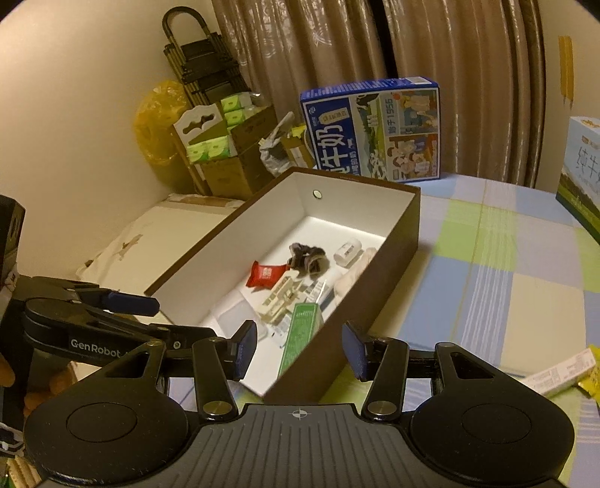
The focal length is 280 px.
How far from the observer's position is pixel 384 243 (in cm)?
30.3

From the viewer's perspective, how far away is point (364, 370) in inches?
3.81

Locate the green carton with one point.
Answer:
[300,339]

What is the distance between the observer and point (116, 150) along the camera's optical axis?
1265 mm

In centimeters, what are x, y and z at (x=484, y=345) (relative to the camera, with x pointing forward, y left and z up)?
(29.2, -23.8, -11.0)

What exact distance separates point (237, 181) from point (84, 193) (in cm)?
91.1

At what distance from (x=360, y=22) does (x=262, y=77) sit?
2.640 ft

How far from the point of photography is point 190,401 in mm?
330

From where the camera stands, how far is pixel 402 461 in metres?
0.04

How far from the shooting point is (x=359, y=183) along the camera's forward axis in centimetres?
43.0

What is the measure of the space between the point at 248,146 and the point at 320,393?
3.744ft

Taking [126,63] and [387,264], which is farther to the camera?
[126,63]

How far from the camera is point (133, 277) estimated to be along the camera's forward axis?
3.575 ft

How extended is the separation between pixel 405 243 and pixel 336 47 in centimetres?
142.5

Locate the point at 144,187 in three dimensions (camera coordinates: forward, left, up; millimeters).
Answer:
(1489, 952, 441)

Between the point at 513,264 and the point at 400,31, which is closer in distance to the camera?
the point at 513,264

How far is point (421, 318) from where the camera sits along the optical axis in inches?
13.81

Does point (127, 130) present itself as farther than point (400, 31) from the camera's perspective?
Yes
